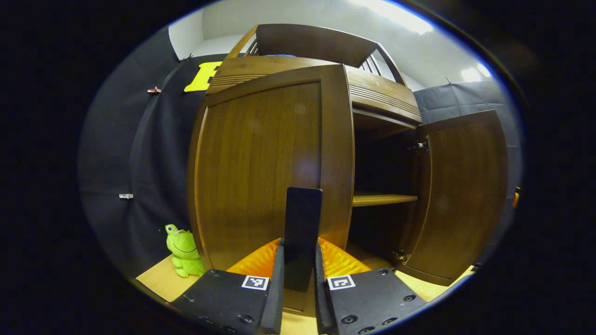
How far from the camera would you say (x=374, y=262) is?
360 mm

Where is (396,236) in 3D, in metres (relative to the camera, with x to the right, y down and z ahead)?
(0.318, 0.237, 0.350)

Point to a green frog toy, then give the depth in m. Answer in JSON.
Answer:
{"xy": [184, 249], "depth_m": 0.280}

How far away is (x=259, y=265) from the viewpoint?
0.281ft

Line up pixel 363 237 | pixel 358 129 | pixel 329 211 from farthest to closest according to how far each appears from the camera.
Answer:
pixel 363 237
pixel 358 129
pixel 329 211

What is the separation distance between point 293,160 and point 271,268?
12.5cm

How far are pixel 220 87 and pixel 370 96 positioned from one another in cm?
34.5

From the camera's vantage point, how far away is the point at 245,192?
0.612 ft

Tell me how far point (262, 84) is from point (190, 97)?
755 mm

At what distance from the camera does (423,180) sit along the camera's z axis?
0.276 metres

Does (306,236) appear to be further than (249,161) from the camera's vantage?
No

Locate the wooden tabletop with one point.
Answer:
(153,278)

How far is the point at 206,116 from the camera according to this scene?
23.0 centimetres

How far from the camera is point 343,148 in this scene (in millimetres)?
149

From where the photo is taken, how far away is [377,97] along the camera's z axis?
284 millimetres

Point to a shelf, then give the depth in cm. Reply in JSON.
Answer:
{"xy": [382, 199], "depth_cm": 29.1}

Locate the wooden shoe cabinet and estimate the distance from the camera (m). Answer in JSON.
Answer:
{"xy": [368, 93], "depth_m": 0.284}

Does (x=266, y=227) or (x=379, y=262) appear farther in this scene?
(x=379, y=262)

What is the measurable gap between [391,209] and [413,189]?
0.123 metres

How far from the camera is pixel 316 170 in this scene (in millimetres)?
160

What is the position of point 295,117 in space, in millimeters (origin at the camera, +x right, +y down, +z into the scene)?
(0, -72, 168)
